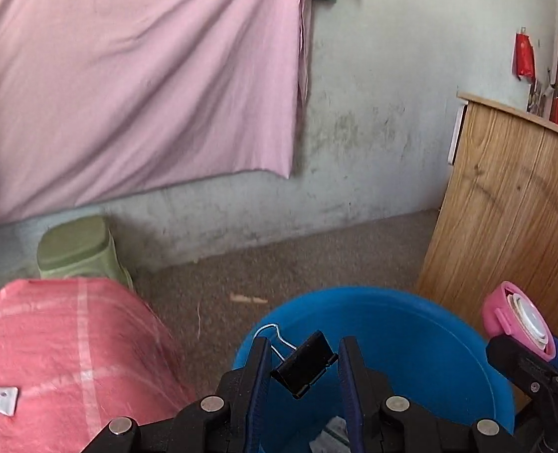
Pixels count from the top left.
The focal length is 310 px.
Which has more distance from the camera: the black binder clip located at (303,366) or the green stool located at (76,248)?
The more distant is the green stool.
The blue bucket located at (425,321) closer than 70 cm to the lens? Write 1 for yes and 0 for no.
1
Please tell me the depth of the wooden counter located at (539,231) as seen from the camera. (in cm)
38.4 cm, roughly.
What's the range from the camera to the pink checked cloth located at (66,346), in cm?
That's 18.7 cm.
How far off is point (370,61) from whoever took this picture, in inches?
Its depth is about 45.0 in.
